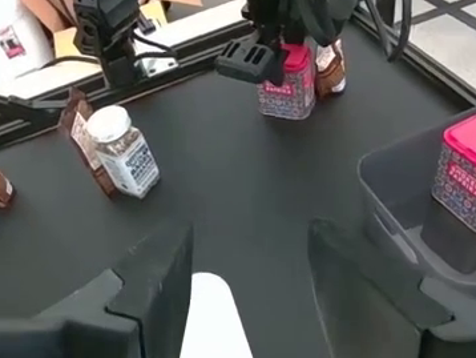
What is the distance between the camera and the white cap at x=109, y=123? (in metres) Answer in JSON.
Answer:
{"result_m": 0.450}
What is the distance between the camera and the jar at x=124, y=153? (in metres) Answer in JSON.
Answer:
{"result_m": 0.460}
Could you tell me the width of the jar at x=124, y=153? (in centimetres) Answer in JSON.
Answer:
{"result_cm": 5.2}
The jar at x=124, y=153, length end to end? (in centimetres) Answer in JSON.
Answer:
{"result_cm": 11.0}
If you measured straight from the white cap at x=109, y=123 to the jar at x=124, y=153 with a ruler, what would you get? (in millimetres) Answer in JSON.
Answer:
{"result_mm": 36}
